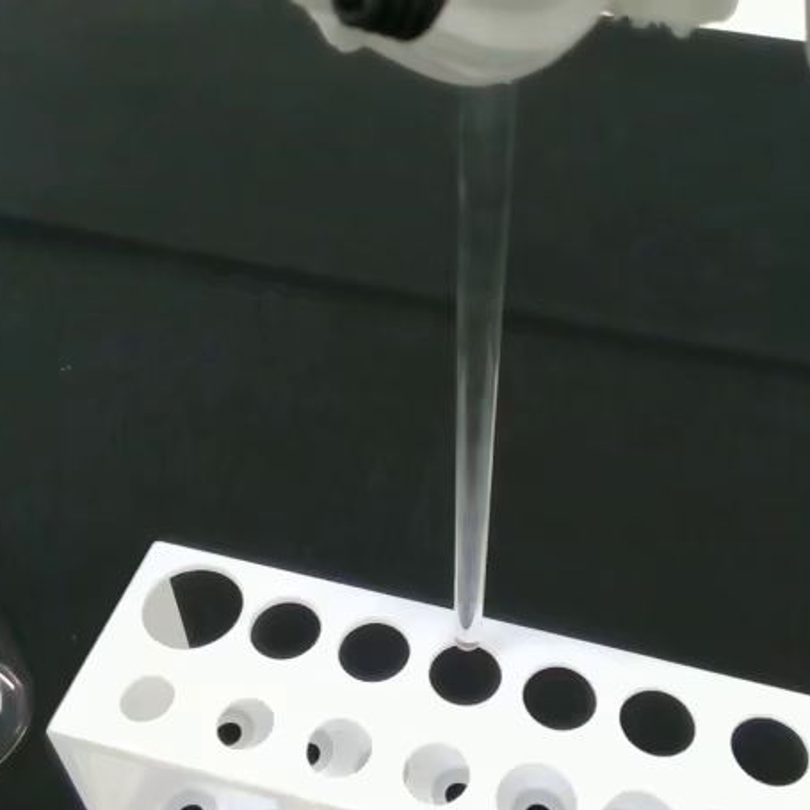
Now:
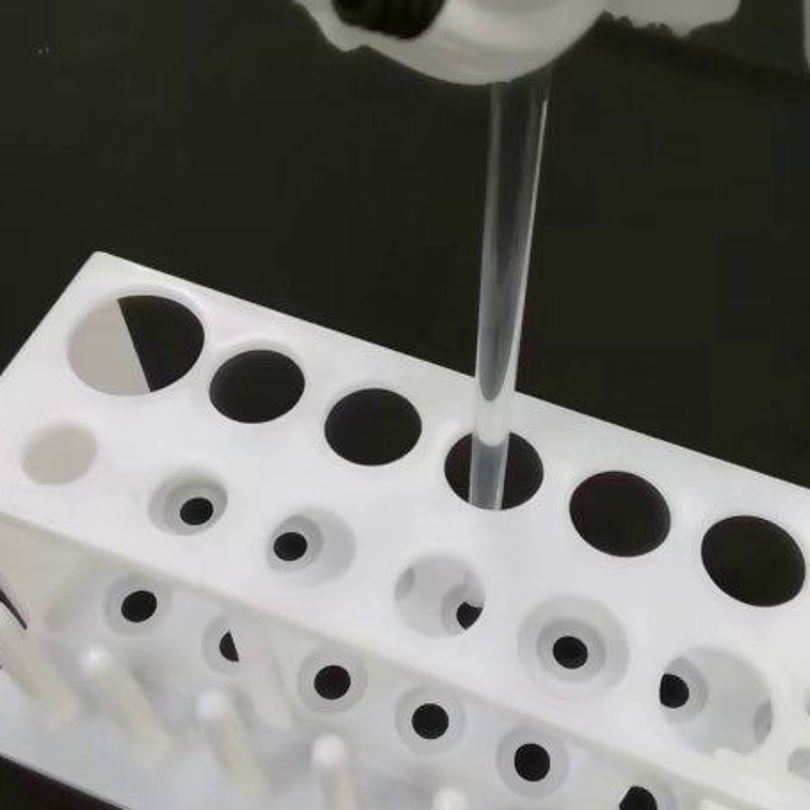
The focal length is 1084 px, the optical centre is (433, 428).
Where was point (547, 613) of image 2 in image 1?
[518, 784]
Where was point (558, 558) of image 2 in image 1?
[518, 736]
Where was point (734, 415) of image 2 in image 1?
[644, 611]
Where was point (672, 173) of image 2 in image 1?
[574, 422]
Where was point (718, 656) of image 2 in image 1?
[640, 796]
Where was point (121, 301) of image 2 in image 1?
[174, 578]
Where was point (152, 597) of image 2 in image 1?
[199, 809]
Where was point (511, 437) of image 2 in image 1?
[478, 650]
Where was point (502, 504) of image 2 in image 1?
[475, 699]
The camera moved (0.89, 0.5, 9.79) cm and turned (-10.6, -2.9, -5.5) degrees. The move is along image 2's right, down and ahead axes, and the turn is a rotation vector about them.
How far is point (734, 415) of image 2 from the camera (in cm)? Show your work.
In image 1: (644, 611)
Lens distortion: small
Corrected for the turn = (644, 611) rotated by (10.6, 2.9, 5.5) degrees = (689, 432)
Parallax in x = 689 - 734 = -45 px
Pixels from centre = 689 - 433 = 256 px
Depth = (focal length · move right - pixels from centre · move ahead) / parallax = (1084 · 0.89 - 256 · 9.79) / (-45) = (964.76 - 2506.24) / (-45) = -1541.48 / (-45) = 34.3 cm
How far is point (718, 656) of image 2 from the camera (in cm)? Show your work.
In image 1: (640, 796)
Lens distortion: small
Corrected for the turn = (640, 796) rotated by (10.6, 2.9, 5.5) degrees = (661, 606)
Parallax in x = 661 - 718 = -57 px
Pixels from centre = 661 - 433 = 228 px
Depth = (focal length · move right - pixels from centre · move ahead) / parallax = (1084 · 0.89 - 228 · 9.79) / (-57) = (964.76 - 2232.12) / (-57) = -1267.36 / (-57) = 22.2 cm
